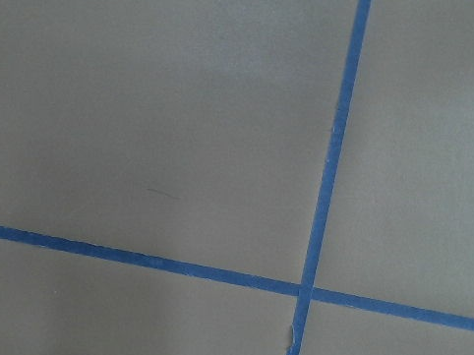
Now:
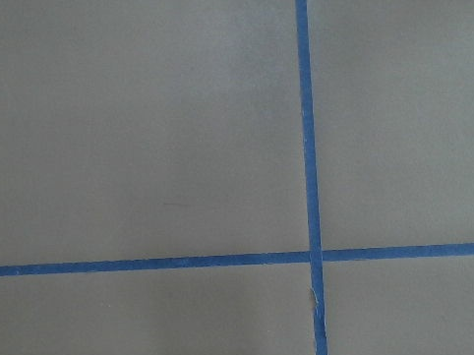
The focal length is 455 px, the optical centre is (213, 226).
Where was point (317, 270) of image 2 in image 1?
[302, 307]
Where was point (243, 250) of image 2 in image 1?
[227, 265]
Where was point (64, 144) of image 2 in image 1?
[41, 81]
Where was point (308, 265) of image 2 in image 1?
[294, 299]
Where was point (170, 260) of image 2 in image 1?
[141, 256]
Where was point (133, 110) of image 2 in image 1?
[137, 65]
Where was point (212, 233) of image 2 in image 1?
[197, 238]
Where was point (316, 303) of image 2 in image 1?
[292, 342]
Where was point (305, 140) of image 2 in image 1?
[327, 160]
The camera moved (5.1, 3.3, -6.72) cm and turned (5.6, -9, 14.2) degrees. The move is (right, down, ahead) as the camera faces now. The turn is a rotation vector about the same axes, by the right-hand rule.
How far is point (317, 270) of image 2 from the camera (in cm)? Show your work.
Match in image 1: (302, 307)
Lens distortion: small
Without the rotation = (302, 307) rotated by (-5.6, 9, -14.2) degrees = (406, 323)
Shift in x = 406 − 317 = 89 px
Pixels from centre = 406 − 213 = 193 px
Depth = (focal length × move right − pixels from centre × move ahead) ÷ shift = (455 × 5.1 − 193 × (-6.72)) ÷ 89 = (2320.5 − (-1296.96)) ÷ 89 = 3617.46 ÷ 89 = 40.6 cm
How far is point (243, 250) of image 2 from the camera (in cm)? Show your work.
Match in image 1: (227, 265)
Lens distortion: small
Without the rotation = (227, 265) rotated by (-5.6, 9, -14.2) degrees = (315, 297)
Shift in x = 315 − 243 = 72 px
Pixels from centre = 315 − 213 = 102 px
Depth = (focal length × move right − pixels from centre × move ahead) ÷ shift = (455 × 5.1 − 102 × (-6.72)) ÷ 72 = (2320.5 − (-685.44)) ÷ 72 = 3005.94 ÷ 72 = 41.7 cm
